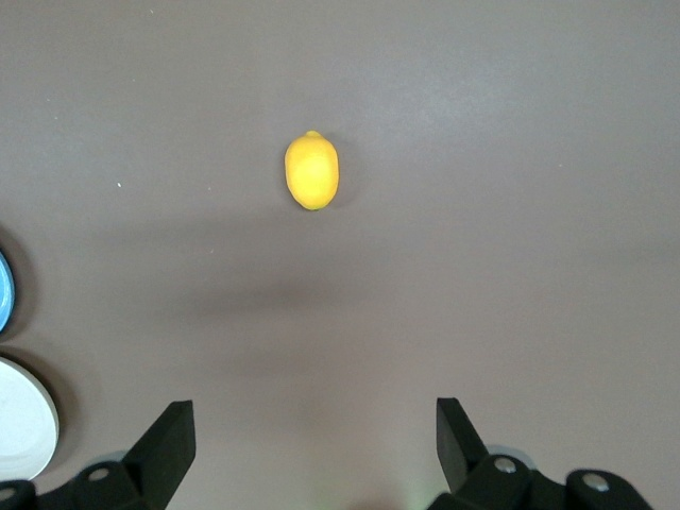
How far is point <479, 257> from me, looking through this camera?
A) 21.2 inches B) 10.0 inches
A
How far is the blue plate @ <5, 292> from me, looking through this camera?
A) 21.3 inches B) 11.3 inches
A
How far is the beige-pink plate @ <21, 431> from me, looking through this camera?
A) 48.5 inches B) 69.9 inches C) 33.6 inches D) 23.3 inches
D
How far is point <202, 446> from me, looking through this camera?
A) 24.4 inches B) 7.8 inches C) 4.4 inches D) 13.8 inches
A
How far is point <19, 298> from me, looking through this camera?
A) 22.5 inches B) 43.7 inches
A
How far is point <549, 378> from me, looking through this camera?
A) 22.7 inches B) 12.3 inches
A
